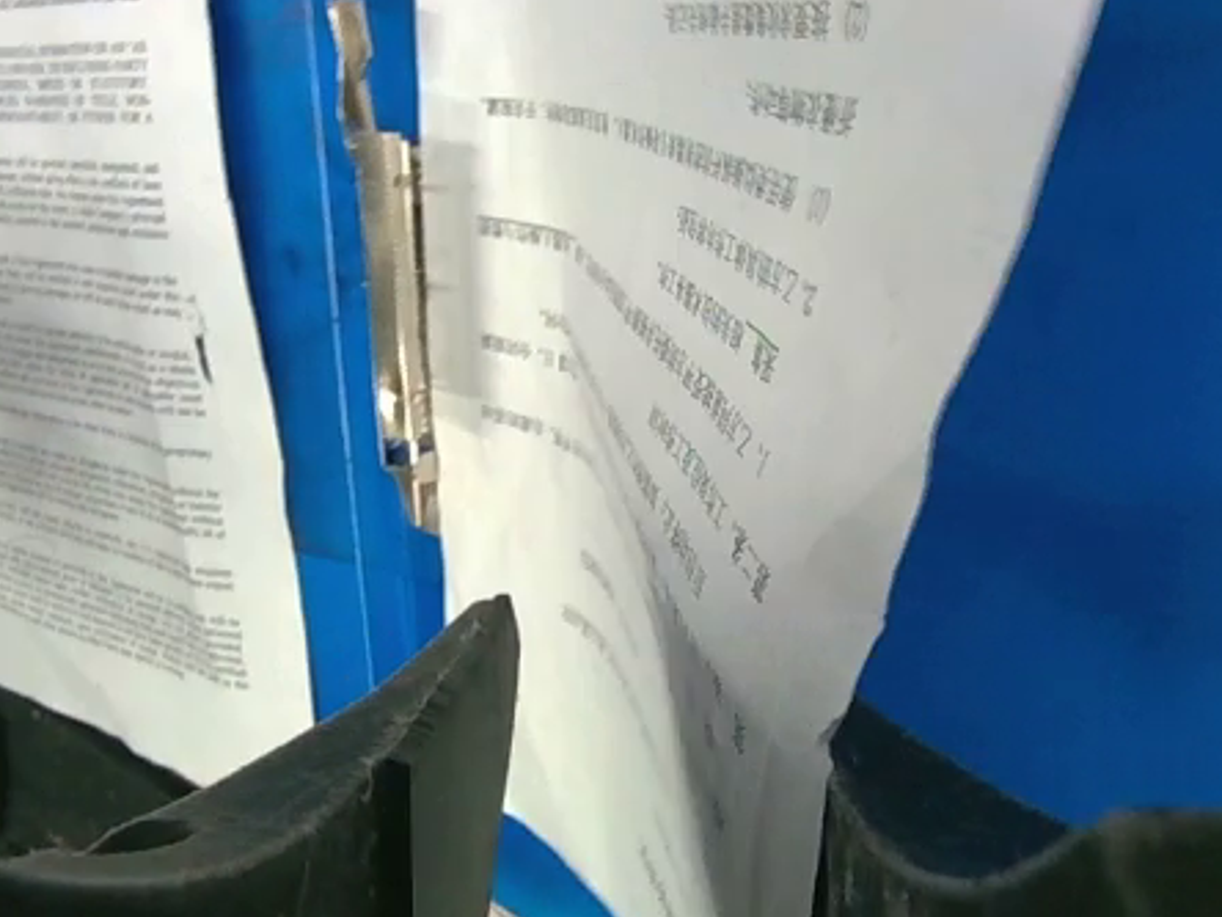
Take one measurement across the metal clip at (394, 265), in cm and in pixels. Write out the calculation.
Real span ≈ 12.9 cm
Opposite edges: (361, 0), (428, 530)
Span in the image = √((428 - 361)² + (530 - 0)²) = 534 px
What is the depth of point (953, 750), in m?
0.230
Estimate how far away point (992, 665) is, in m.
0.220
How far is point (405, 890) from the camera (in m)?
0.089
